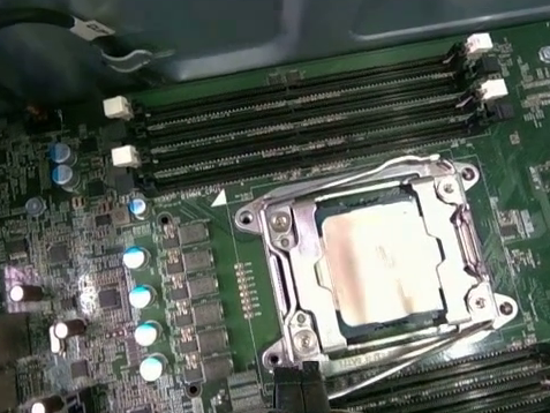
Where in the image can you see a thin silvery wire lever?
(407,363)

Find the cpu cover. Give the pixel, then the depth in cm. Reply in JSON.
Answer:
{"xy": [454, 230], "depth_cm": 18.1}

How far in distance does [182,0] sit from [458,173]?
0.407 feet

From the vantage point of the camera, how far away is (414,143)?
0.19 m

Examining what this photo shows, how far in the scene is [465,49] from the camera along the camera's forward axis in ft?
0.61

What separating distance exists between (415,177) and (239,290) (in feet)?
0.28

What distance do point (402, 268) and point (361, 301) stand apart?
2.1 centimetres

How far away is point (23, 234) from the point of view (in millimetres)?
180

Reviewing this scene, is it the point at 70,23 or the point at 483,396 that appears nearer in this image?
the point at 70,23

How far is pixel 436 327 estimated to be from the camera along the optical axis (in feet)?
0.58

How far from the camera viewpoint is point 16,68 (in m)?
0.16

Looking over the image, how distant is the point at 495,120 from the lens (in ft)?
0.59

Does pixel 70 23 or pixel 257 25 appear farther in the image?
pixel 257 25

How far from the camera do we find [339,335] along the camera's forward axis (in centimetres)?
17.1

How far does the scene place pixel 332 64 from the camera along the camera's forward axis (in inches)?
7.78

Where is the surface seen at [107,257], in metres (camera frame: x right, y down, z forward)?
(-0.066, 0.020, 0.179)

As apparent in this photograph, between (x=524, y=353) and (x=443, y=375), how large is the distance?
0.107 ft

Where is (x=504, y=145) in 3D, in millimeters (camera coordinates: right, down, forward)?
(98, -26, 195)
